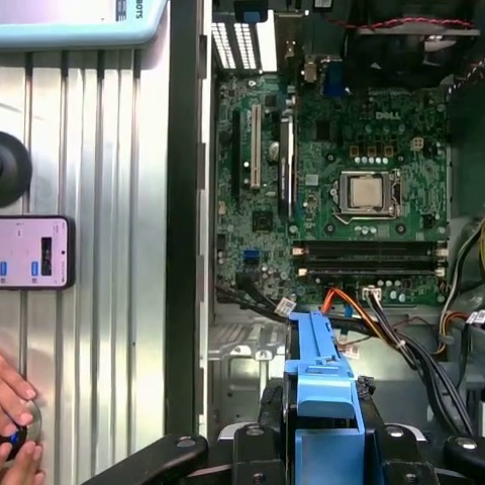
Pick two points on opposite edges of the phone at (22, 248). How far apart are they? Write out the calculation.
Actual span ~ 7.9 cm
Edges: (22, 215), (22, 289)
Span in the image = 289 - 215 = 74 px
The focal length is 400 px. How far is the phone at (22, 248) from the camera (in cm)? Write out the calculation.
Depth = focal length * actual span / span in the image = 400 * 7.9 / 74 = 42.7 cm
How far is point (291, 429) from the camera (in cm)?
13.2
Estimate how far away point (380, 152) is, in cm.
42.4
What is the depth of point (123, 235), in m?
0.44
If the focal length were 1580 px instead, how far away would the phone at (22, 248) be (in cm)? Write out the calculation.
Depth = focal length * actual span / span in the image = 1580 * 7.9 / 74 = 168.7 cm
